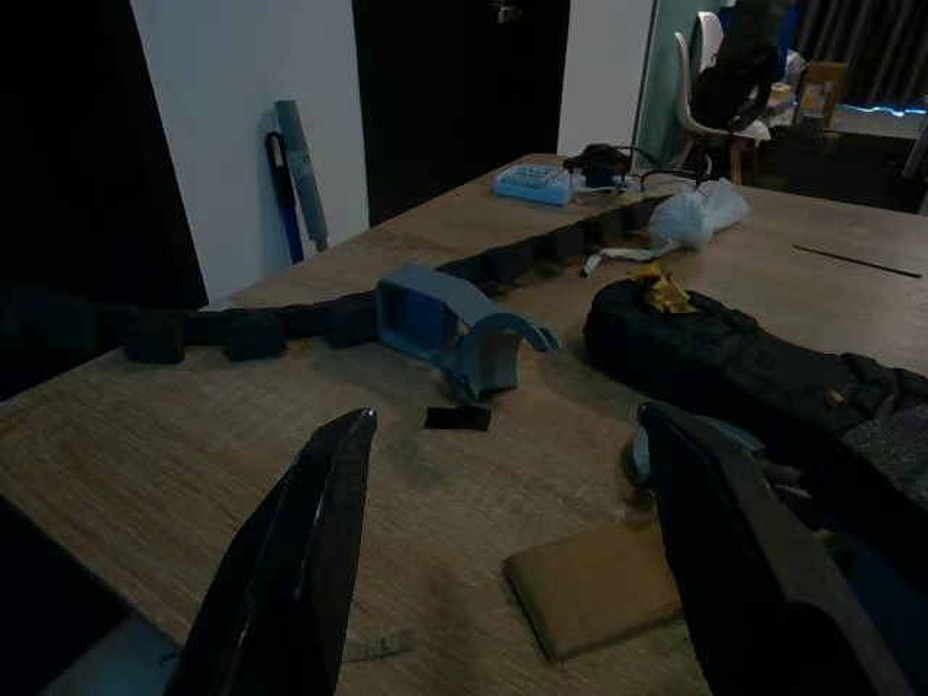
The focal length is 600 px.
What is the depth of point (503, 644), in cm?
20.6
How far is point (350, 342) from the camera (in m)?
0.370
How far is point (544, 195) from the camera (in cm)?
60.9
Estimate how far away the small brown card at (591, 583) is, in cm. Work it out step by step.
Actual span ≈ 4.4 cm
Edge pixels: (575, 534), (611, 641)
Span in pixels = √((611 - 575)² + (641 - 534)²) = 113 px
Depth = focal length × actual span / span in pixels = 600 × 4.4 / 113 = 23.4 cm
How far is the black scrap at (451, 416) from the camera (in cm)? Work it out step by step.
Actual span ≈ 3.3 cm
Edge pixels: (427, 416), (491, 418)
Span in pixels = √((491 - 427)² + (418 - 416)²) = 64 px
Depth = focal length × actual span / span in pixels = 600 × 3.3 / 64 = 30.9 cm
